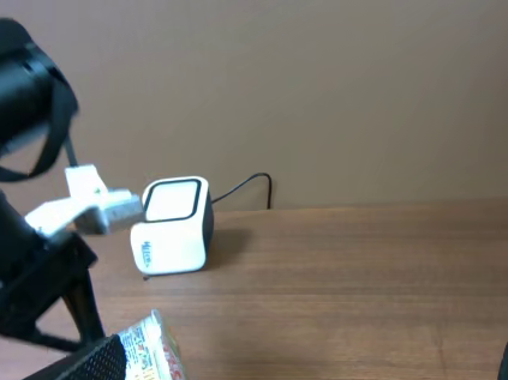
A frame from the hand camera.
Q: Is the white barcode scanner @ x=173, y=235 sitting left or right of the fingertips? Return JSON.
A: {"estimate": "left"}
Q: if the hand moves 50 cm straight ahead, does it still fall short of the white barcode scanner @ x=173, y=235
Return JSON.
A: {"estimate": false}
